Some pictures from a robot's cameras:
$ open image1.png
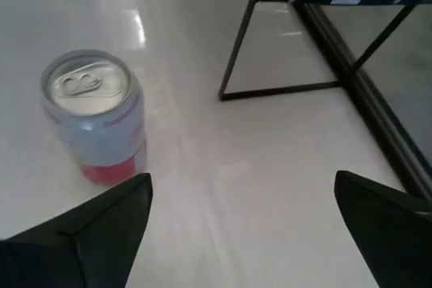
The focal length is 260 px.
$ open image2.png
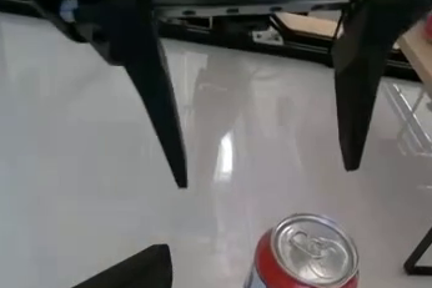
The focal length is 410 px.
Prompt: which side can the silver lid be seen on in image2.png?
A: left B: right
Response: B

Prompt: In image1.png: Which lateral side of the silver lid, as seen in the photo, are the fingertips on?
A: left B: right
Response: B

